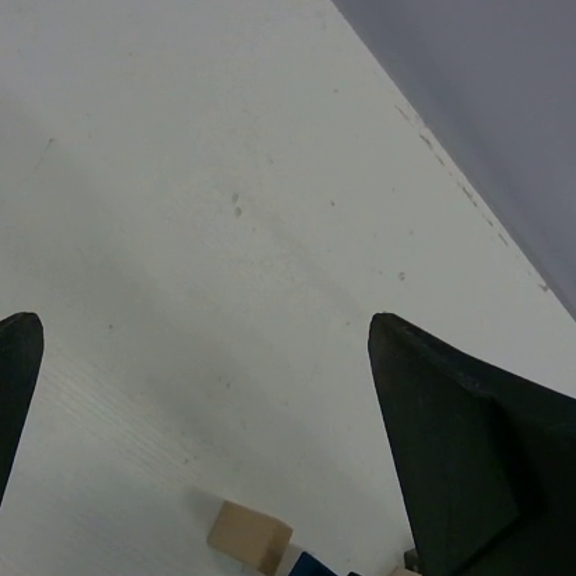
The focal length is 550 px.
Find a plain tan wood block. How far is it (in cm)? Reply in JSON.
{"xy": [246, 534], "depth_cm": 33.5}
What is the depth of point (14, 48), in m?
0.347
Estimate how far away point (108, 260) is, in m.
0.355
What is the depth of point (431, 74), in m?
0.546
